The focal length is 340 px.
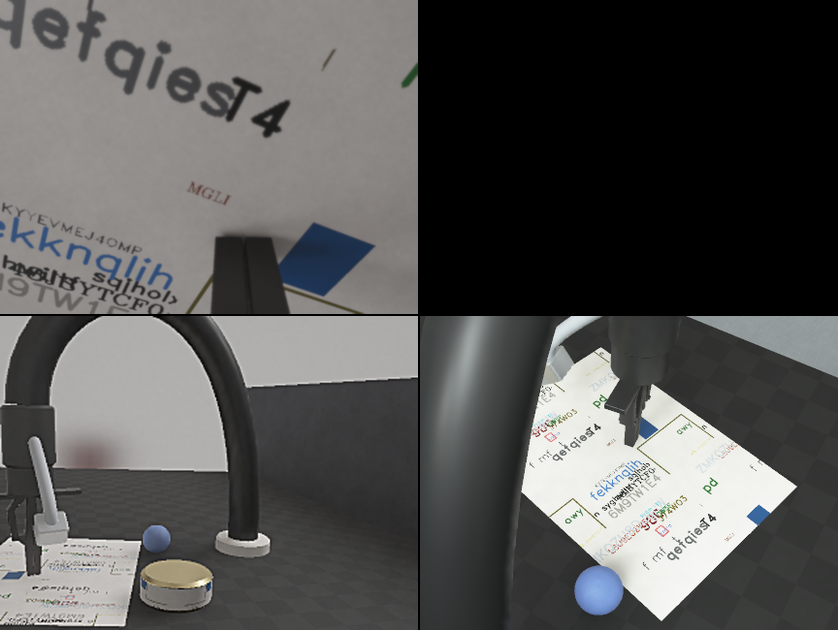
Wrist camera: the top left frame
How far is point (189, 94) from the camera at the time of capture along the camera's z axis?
0.078 metres

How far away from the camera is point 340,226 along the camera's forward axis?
0.097 metres

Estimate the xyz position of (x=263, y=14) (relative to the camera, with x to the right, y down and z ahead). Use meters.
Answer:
(0.011, -0.028, 0.068)

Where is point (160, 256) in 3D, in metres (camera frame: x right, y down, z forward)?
(-0.015, 0.031, 0.108)

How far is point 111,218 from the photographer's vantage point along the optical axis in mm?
100

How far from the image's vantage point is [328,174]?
0.288ft

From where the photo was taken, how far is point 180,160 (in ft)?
0.288

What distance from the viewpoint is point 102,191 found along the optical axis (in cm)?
9.5

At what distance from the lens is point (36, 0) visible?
0.226 ft

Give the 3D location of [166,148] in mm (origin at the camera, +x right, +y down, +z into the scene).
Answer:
(-11, -2, 86)

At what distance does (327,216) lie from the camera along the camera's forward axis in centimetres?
9.5

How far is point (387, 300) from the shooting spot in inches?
4.47
